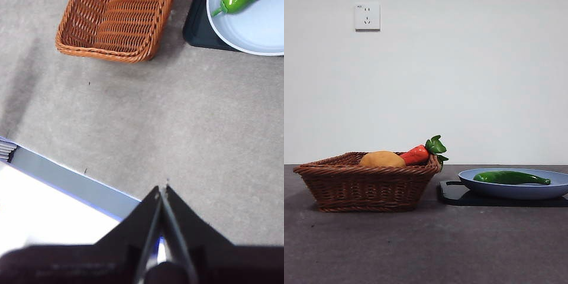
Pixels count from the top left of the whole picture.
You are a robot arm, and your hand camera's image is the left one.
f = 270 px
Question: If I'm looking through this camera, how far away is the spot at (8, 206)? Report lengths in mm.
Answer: 523

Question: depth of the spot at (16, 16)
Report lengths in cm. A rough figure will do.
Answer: 64

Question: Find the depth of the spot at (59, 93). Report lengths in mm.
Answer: 514

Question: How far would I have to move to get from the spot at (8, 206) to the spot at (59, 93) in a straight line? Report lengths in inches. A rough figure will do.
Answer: 9

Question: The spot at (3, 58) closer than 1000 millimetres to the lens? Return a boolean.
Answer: True

